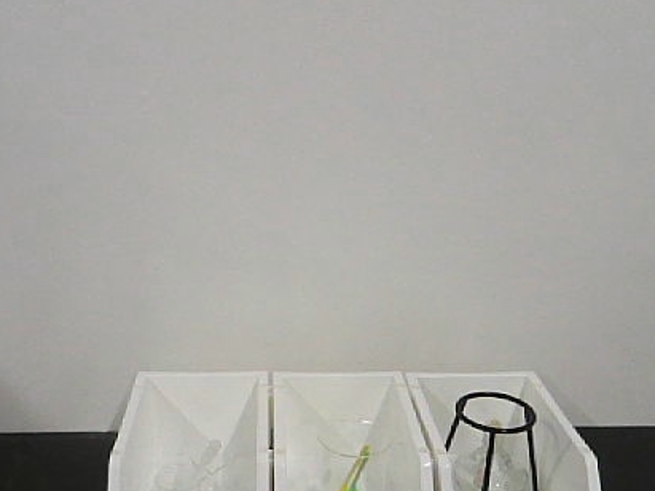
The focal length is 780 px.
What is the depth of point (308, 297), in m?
0.951
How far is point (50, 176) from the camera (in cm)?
88.6
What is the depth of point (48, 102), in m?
0.858
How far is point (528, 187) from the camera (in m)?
0.908
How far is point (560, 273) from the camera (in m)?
0.950
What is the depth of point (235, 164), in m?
0.885
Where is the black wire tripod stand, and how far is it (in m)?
(461, 420), 0.925 m
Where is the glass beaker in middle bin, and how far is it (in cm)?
(346, 455), 93.8 cm
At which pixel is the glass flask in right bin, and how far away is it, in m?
(504, 471), 0.848 m
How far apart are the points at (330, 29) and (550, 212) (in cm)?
32.8
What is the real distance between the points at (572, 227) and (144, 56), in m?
0.526
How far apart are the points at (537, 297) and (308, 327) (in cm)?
28.3
